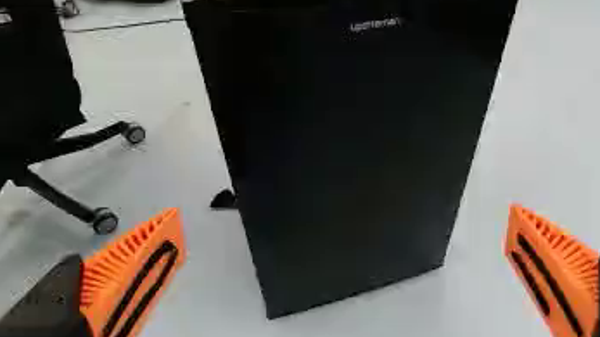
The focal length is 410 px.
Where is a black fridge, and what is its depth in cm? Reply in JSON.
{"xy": [350, 23], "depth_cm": 53.5}
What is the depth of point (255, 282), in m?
1.055
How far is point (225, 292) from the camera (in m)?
1.036
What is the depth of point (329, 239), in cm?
82.7
